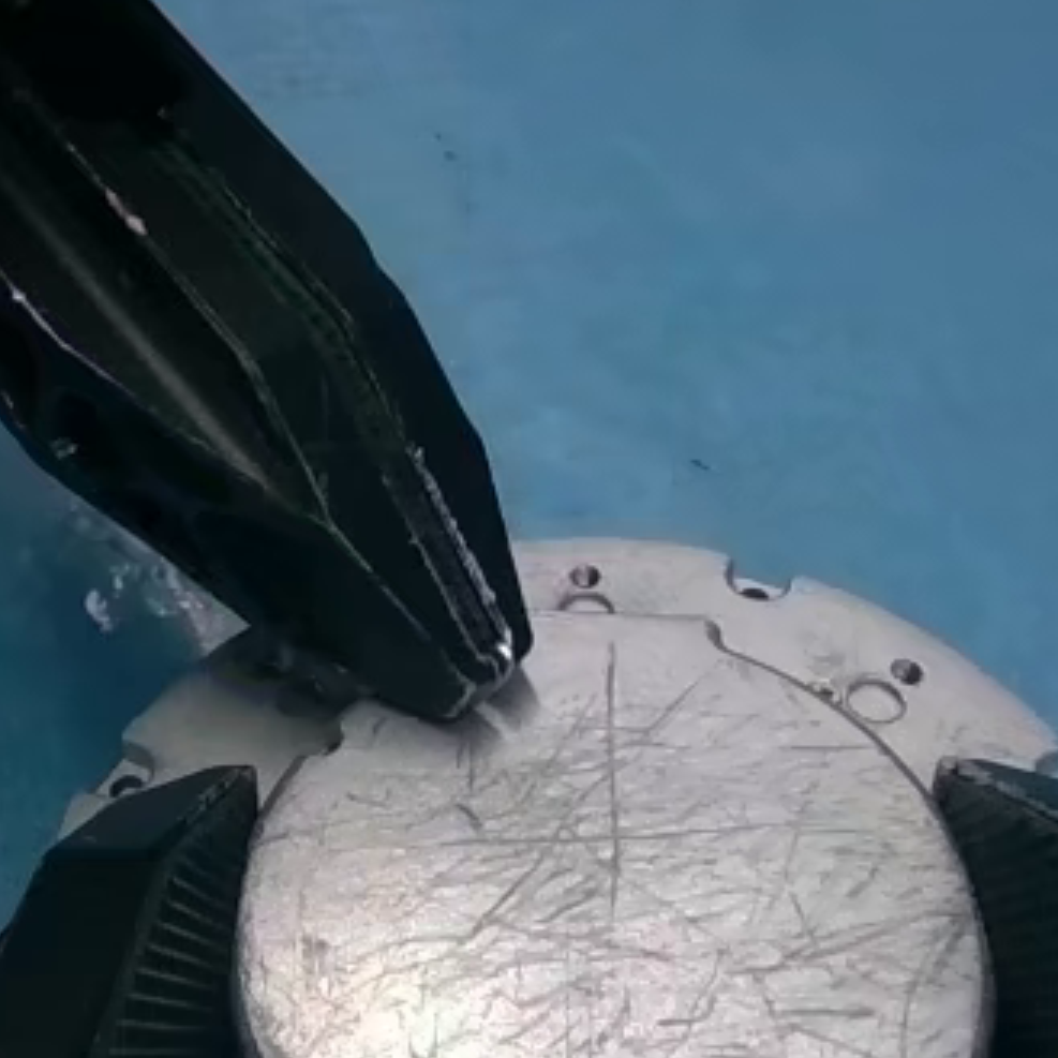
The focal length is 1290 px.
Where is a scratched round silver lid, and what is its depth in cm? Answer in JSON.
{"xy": [615, 953], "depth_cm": 9.0}
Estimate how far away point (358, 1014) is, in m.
0.087
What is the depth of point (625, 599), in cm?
11.7
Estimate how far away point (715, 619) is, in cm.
11.6
